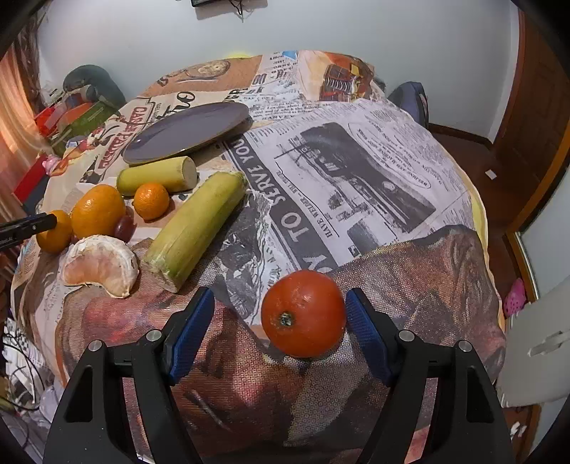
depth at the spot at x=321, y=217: 17.3 centimeters
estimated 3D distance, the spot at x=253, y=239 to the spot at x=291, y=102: 26.1 centimeters
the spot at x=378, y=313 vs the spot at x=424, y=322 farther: the spot at x=424, y=322
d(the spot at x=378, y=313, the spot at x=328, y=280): 3.5 centimeters
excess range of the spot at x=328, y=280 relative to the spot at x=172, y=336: 4.2 centimeters
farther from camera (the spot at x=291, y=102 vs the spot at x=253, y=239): the spot at x=291, y=102
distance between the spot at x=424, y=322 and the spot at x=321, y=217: 11.2 centimeters
